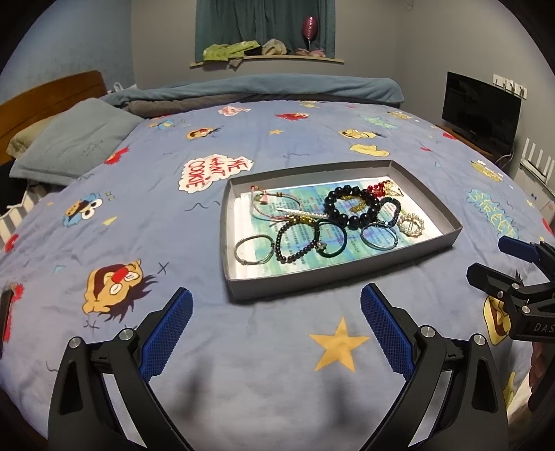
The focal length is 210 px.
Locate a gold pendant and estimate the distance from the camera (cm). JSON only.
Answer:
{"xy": [389, 189], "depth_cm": 32.2}

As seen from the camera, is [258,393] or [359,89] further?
[359,89]

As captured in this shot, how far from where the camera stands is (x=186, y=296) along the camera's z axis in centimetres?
10.3

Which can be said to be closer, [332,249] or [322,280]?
[322,280]

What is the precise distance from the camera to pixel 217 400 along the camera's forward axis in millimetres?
125

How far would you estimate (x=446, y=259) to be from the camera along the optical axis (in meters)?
0.206

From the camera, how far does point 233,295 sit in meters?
0.194

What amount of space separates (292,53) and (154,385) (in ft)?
9.274

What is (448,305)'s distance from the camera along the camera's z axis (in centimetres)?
16.4

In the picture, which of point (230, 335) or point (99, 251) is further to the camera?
point (99, 251)

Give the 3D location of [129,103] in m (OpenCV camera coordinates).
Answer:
(-0.852, -0.723, 0.846)

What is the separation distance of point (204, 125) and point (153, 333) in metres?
0.778

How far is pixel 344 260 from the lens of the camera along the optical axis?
22.9 centimetres

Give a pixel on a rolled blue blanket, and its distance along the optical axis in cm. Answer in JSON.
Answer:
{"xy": [260, 88], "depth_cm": 97.3}

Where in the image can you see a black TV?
(480, 111)

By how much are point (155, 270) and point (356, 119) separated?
31.82 inches

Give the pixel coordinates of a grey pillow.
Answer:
(75, 139)

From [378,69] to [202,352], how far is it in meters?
2.825

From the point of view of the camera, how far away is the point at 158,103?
35.00 inches

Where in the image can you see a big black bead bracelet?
[350, 206]

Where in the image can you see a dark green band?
[331, 239]

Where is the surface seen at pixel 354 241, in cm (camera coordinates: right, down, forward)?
(9.4, 1.5, 24.8)

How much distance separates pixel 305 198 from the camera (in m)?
0.320
